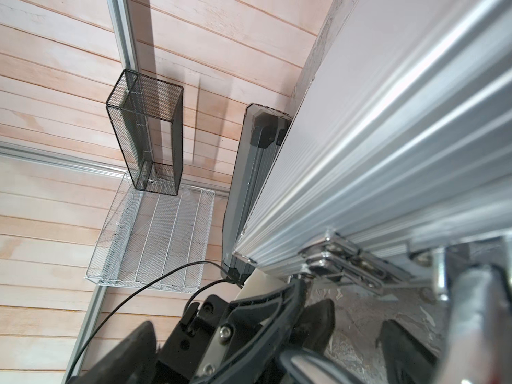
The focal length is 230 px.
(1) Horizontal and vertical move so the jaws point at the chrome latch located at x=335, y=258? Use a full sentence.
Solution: The end effector points straight at the chrome latch located at x=335, y=258 after shifting 22 millimetres right and 34 millimetres up.
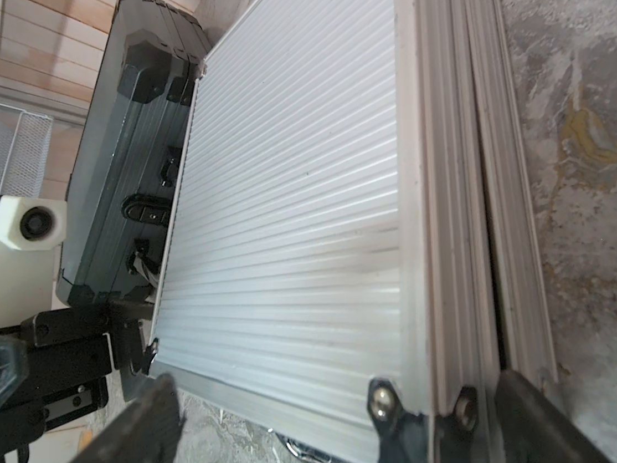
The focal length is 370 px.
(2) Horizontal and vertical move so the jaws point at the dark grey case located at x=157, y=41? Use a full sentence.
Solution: The end effector points straight at the dark grey case after shifting 176 millimetres left and 44 millimetres up.
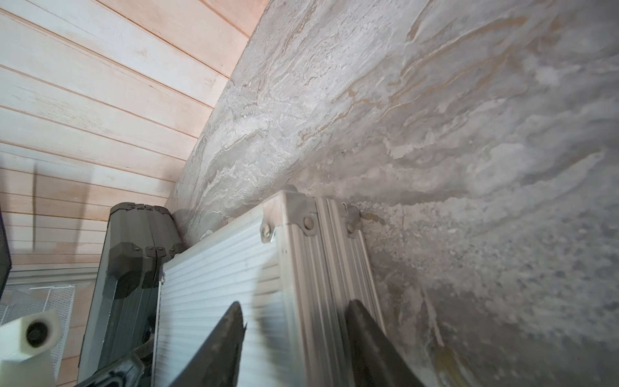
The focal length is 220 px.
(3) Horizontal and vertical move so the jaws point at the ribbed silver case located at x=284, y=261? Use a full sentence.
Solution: The end effector points straight at the ribbed silver case after shifting 6 millimetres left and 22 millimetres up.
